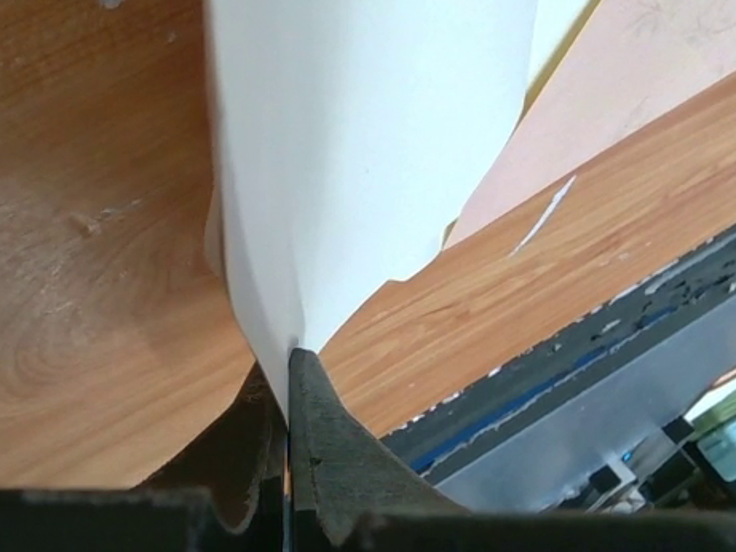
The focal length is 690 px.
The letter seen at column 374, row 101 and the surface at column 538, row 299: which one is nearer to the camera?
the letter seen at column 374, row 101
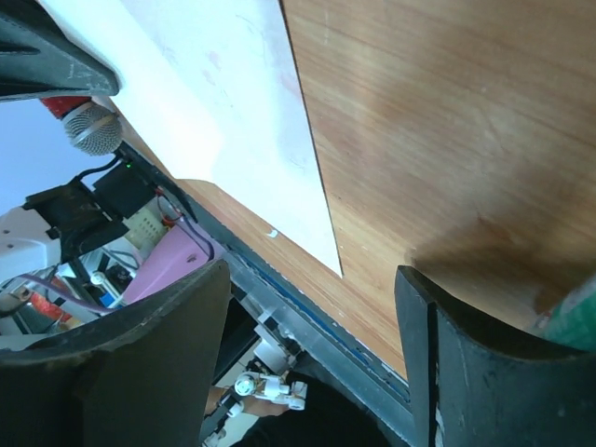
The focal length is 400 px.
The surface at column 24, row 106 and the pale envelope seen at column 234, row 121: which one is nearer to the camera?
the pale envelope seen at column 234, row 121
